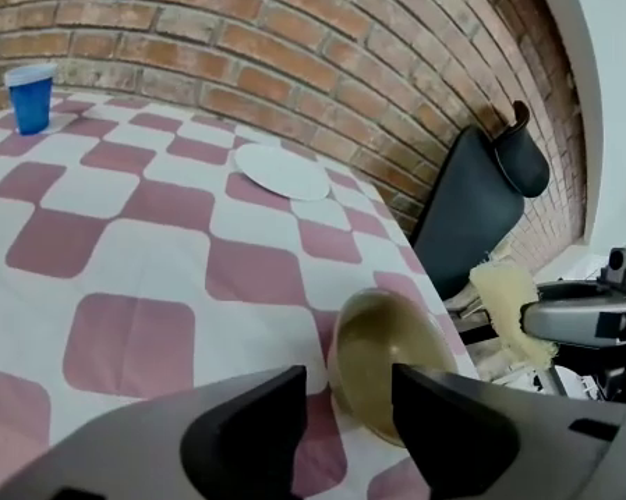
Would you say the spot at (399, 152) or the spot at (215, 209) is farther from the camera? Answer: The spot at (399, 152)
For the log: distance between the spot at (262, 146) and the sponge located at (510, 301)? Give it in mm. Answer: Roughly 399mm
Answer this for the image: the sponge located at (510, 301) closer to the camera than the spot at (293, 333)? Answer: Yes
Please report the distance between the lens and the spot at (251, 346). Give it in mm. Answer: Roughly 142mm
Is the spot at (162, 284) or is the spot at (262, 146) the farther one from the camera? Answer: The spot at (262, 146)
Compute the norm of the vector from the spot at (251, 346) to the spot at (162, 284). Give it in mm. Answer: Roughly 80mm
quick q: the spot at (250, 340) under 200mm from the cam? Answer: Yes
